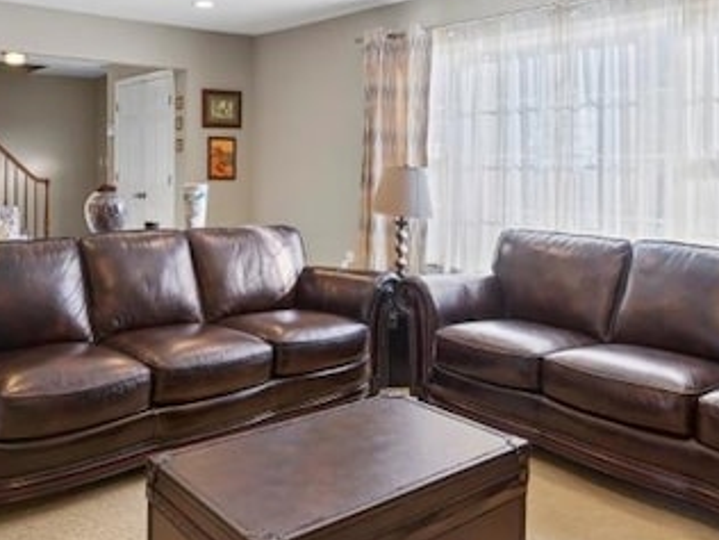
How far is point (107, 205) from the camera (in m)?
3.73
